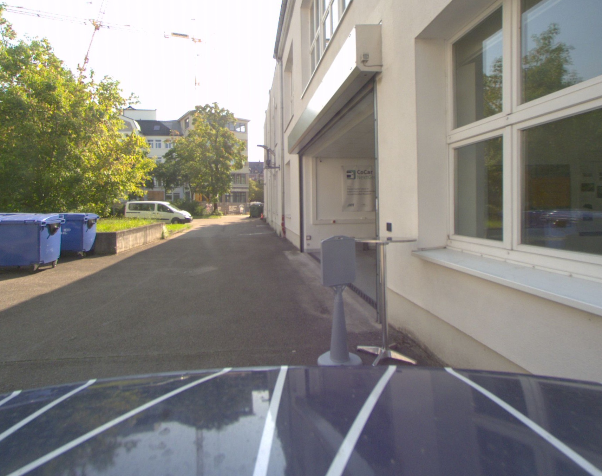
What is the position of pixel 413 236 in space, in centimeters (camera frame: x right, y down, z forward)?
(112, -3, 329)

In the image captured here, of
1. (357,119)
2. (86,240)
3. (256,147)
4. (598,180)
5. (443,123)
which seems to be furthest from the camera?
(256,147)

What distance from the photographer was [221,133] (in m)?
39.8

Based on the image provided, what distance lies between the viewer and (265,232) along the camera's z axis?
1858cm

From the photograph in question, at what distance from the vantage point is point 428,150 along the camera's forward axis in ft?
10.3

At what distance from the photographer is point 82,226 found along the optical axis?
28.7 ft

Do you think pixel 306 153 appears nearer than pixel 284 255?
Yes

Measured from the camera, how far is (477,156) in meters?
2.76

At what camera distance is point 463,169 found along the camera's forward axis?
3235 mm

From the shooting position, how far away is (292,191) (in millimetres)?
12130

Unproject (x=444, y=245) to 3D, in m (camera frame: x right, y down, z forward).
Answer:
(1.40, 0.06, 3.25)

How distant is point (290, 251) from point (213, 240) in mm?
5683

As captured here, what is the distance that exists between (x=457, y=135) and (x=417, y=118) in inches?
15.5

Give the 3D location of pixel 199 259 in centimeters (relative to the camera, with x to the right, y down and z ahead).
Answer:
(-320, 66, 1003)

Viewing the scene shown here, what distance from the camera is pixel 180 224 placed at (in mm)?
23260

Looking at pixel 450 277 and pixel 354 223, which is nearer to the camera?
pixel 450 277

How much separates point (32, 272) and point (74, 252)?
3.58ft

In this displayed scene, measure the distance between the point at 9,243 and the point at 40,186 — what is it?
248 inches

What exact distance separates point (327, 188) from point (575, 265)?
676cm

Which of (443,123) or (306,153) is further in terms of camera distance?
(306,153)

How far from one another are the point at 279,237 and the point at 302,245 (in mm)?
5924

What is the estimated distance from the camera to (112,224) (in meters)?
12.8

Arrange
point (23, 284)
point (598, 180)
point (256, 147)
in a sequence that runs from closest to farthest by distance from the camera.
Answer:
1. point (598, 180)
2. point (23, 284)
3. point (256, 147)
